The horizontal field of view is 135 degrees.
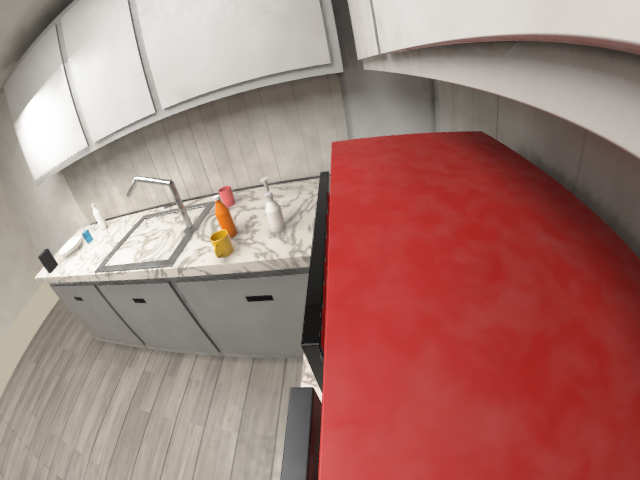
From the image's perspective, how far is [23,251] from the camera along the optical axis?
2.742m

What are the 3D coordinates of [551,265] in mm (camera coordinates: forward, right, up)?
(229, 262, -29)

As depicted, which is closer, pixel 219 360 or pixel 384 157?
pixel 384 157

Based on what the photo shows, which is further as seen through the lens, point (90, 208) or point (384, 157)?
point (90, 208)

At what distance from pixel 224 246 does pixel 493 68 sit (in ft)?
3.676

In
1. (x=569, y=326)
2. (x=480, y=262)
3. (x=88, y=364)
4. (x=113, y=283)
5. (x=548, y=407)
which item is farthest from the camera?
(x=88, y=364)

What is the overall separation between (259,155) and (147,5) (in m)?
1.153

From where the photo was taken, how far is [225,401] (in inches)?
57.90

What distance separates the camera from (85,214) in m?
1.932

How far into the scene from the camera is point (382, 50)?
507 mm

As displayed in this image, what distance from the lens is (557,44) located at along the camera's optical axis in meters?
0.089

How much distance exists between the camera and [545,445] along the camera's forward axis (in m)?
0.102

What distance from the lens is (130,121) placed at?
46.80 inches

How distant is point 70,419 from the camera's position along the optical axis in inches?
48.74

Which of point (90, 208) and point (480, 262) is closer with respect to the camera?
point (480, 262)

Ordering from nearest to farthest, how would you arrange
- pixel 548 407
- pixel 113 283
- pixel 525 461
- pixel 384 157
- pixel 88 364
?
1. pixel 525 461
2. pixel 548 407
3. pixel 384 157
4. pixel 113 283
5. pixel 88 364

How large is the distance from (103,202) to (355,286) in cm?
252.8

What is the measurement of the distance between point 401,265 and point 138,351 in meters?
2.470

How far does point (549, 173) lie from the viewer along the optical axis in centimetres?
51.4

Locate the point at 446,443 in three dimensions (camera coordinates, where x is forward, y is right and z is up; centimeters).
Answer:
(13.2, 8.4, -13.6)

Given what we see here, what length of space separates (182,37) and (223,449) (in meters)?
2.226

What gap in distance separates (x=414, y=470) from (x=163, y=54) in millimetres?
1619

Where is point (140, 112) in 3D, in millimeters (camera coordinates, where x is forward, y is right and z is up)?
(1163, -992, 705)
